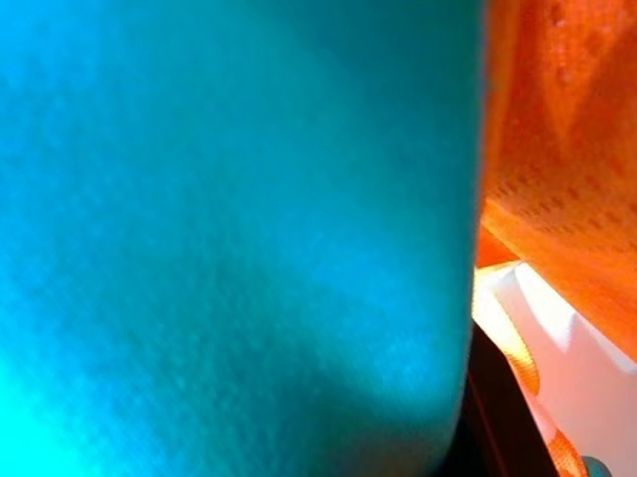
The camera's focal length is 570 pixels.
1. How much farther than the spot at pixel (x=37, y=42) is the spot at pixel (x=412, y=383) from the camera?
roughly 2.4 centimetres
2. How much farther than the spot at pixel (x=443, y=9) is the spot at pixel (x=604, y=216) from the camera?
roughly 2.9 centimetres
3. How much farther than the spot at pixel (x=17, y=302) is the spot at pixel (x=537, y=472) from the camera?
roughly 2.0 centimetres
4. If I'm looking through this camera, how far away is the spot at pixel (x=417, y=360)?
roughly 6.1 centimetres
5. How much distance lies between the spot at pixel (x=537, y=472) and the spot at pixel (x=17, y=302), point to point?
roughly 5.6 centimetres
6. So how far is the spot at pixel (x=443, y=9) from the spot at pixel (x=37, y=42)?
roughly 3.4 centimetres
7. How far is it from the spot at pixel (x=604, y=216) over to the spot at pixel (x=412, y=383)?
roughly 3.9 centimetres
